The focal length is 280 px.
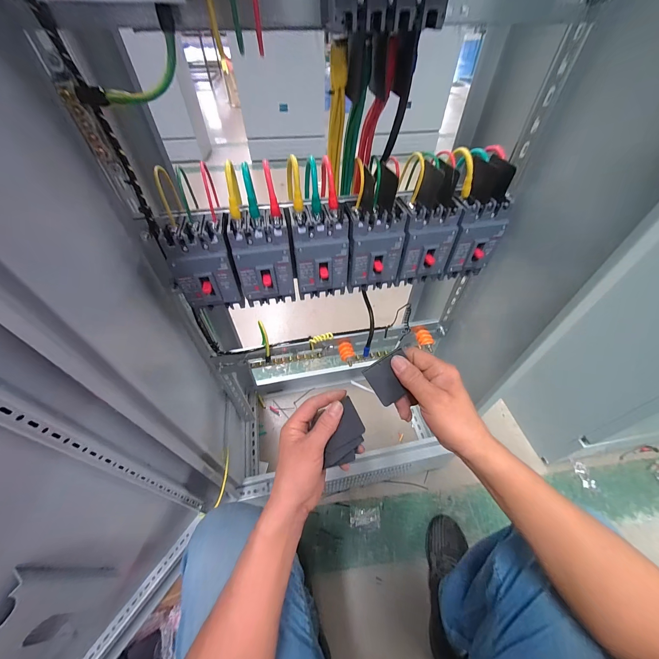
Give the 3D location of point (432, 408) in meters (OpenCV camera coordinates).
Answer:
(0.114, 0.087, 0.308)

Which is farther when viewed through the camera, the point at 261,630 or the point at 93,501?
the point at 93,501

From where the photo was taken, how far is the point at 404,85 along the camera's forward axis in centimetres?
29.7

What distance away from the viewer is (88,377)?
254 millimetres

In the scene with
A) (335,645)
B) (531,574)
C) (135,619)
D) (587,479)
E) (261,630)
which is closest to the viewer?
(261,630)

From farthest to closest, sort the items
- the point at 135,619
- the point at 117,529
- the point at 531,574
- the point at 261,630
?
the point at 135,619
the point at 117,529
the point at 531,574
the point at 261,630

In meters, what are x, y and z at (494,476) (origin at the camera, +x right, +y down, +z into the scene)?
(0.175, 0.156, 0.296)

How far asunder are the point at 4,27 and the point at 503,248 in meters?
0.699

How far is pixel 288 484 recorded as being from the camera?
0.319 metres

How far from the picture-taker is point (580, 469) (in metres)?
0.857

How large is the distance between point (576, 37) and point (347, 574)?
1063mm

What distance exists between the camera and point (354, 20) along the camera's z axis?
0.776 ft

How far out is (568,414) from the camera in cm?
78.7

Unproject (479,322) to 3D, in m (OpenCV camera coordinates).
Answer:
(0.348, -0.016, 0.648)

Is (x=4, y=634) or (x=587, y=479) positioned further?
(x=587, y=479)

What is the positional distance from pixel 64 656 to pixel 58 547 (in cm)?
20.2

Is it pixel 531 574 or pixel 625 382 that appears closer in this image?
pixel 531 574

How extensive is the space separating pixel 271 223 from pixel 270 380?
74.4 centimetres

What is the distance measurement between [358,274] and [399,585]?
2.558 feet

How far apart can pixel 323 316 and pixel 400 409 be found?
1033 mm

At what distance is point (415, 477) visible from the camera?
0.858 meters

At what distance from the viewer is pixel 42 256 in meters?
0.248

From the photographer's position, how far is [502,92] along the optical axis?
455 mm
